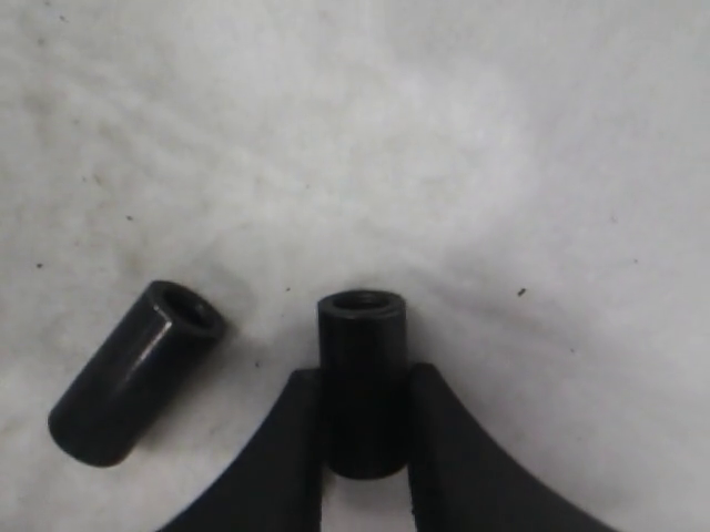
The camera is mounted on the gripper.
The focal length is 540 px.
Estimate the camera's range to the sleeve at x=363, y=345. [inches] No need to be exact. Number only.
4
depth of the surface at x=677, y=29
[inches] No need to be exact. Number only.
4
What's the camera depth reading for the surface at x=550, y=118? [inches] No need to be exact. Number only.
4
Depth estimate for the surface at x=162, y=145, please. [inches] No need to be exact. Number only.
4
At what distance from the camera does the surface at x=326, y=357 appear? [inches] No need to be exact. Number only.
4
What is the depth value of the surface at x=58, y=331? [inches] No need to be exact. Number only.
5
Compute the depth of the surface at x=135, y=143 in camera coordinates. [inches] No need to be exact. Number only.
4
